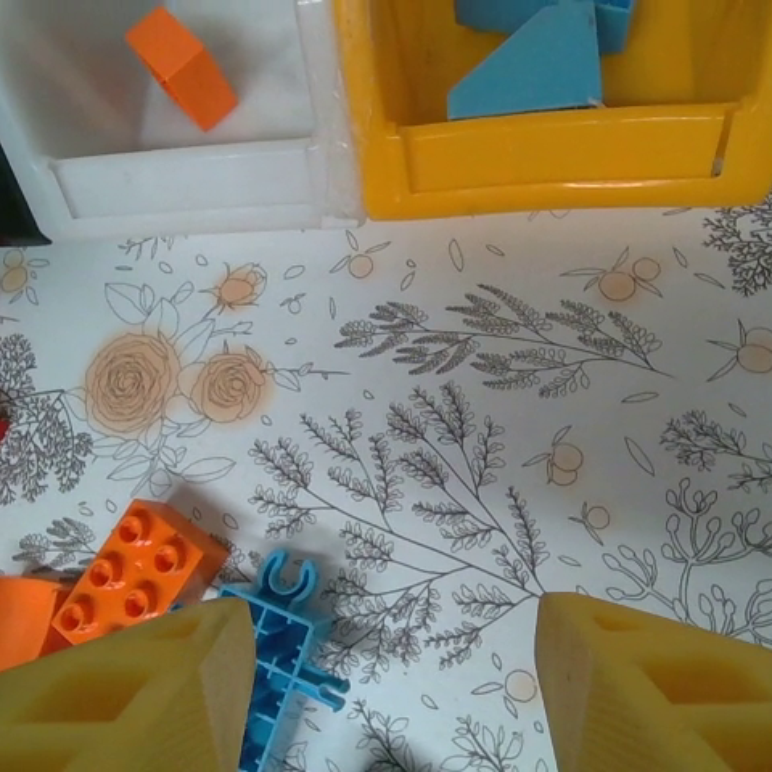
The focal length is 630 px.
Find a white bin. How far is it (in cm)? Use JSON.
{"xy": [110, 160], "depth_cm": 21.0}
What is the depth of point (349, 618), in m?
0.200
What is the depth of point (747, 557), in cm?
18.1
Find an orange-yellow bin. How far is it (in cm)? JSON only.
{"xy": [702, 87], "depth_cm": 21.0}
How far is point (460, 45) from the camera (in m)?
0.239
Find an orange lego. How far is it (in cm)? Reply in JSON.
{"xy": [169, 49], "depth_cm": 23.4}
